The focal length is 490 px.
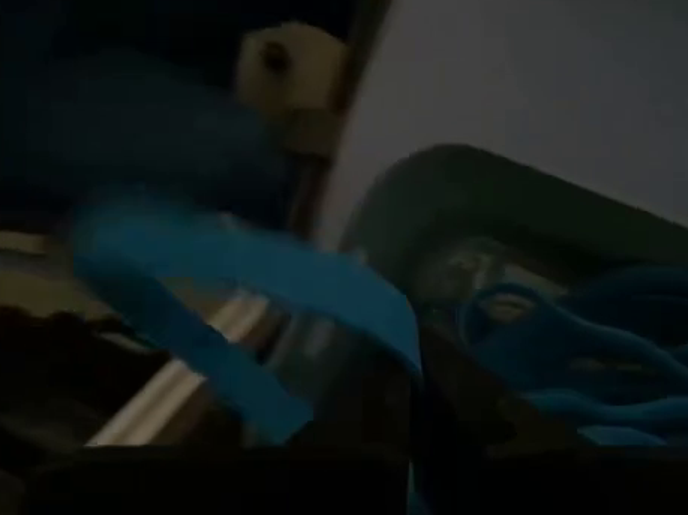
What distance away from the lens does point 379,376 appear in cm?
7.8

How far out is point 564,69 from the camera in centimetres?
22.8

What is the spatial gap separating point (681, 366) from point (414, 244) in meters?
0.108

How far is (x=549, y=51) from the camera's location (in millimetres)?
232

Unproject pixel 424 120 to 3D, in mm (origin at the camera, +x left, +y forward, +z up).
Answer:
(-41, 248, 70)

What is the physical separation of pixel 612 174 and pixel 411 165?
0.107 m

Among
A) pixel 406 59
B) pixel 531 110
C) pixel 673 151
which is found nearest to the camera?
pixel 673 151

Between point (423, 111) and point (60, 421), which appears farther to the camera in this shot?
point (60, 421)

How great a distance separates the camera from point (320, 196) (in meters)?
0.261

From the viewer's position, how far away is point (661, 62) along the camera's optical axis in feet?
0.700

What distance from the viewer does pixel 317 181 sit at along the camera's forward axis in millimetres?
262

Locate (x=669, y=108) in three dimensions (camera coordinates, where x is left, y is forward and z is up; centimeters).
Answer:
(-14.4, 20.9, 6.6)

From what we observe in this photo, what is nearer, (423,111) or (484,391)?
(484,391)

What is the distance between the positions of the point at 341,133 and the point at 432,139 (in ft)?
0.161

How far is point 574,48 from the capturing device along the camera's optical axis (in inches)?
8.97

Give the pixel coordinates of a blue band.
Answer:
[242, 261]

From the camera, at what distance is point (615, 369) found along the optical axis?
0.165m

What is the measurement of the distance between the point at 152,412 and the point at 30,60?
542 millimetres
